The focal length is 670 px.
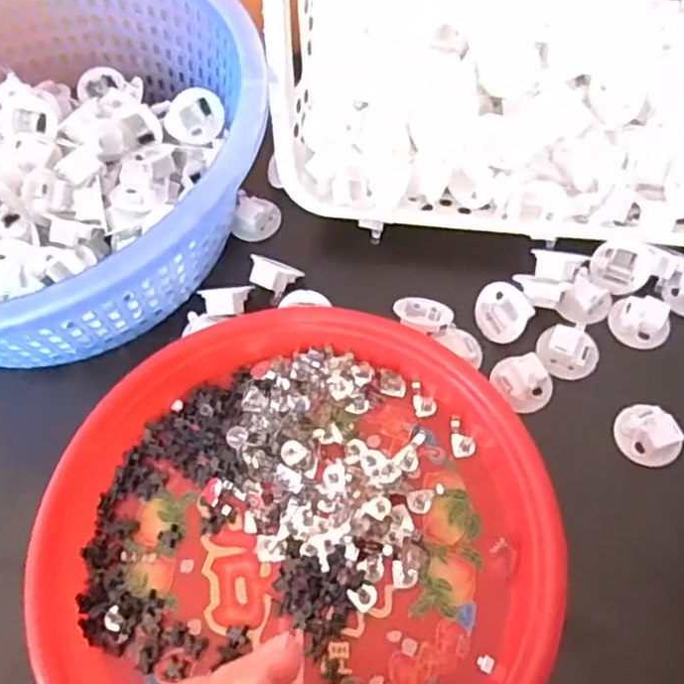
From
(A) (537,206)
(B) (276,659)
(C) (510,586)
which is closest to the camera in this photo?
(B) (276,659)

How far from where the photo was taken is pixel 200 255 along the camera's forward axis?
0.376 m

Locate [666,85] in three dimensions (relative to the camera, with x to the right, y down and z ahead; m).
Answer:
(0.177, -0.139, 0.368)

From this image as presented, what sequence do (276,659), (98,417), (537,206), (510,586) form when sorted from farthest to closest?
(537,206) → (98,417) → (510,586) → (276,659)

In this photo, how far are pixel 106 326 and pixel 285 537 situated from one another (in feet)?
0.471

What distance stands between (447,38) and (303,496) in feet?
0.881

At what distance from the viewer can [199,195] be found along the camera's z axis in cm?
31.4

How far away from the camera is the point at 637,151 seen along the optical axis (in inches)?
15.06

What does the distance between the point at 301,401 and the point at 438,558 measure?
10.5 centimetres

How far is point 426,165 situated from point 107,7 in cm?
23.4

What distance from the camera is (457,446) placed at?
352 millimetres

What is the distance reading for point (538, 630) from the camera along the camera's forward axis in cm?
28.5

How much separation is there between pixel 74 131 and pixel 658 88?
0.342 meters

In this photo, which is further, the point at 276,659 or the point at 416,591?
the point at 416,591

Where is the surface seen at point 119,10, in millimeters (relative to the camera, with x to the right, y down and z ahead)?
(-143, -214, 437)

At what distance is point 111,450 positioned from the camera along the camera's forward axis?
352 millimetres

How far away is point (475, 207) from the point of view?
0.396 meters

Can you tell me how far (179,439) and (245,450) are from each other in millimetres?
39

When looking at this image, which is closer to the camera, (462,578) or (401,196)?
(462,578)

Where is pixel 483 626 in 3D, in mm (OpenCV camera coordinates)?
(66, 132, 311)

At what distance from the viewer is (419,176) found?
1.309ft

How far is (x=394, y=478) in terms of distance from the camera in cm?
34.1

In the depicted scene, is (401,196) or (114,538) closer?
(114,538)
